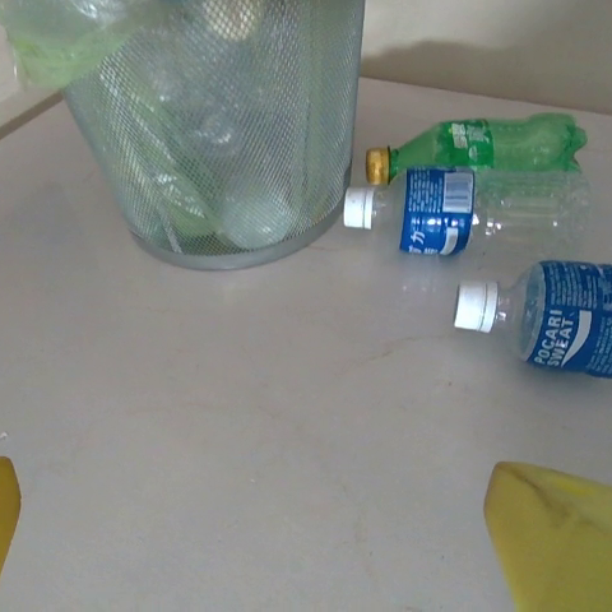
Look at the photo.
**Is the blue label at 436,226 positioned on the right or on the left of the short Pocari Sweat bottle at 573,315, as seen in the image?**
Left

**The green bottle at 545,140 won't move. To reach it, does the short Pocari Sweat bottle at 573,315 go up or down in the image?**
Up

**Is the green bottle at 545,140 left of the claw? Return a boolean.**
False

